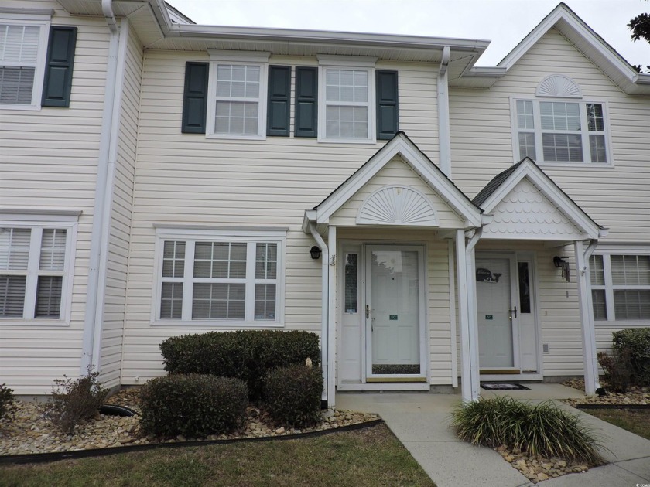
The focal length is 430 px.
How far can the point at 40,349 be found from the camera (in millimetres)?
6094

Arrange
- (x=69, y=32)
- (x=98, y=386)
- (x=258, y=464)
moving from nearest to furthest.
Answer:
(x=258, y=464)
(x=98, y=386)
(x=69, y=32)

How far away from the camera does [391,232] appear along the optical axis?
7.28 metres

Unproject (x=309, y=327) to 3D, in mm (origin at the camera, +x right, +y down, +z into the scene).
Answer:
(-251, 1397, 7094)

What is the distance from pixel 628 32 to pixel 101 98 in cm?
721

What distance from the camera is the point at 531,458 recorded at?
4.23 m

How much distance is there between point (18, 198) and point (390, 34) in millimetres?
6500

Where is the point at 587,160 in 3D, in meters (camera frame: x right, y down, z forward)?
(5.22, -1.65, 8.47)

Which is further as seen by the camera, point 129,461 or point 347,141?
point 347,141

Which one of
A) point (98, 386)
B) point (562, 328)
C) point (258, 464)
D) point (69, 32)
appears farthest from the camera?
point (562, 328)

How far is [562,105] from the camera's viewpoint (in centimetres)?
864

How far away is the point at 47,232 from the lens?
6355 millimetres

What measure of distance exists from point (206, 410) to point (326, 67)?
599 centimetres

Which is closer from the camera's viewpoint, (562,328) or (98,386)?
(98,386)

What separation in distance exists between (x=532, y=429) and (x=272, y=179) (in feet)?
17.1

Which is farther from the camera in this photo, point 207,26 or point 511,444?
point 207,26

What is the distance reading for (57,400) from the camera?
496 centimetres

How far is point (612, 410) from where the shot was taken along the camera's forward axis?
5.99m

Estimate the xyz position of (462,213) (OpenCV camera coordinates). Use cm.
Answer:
(198, -43, 614)

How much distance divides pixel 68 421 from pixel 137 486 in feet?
5.44

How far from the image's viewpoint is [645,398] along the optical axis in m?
6.57

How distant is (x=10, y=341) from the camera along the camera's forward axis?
6.09 m

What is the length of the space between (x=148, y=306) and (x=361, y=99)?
514 cm
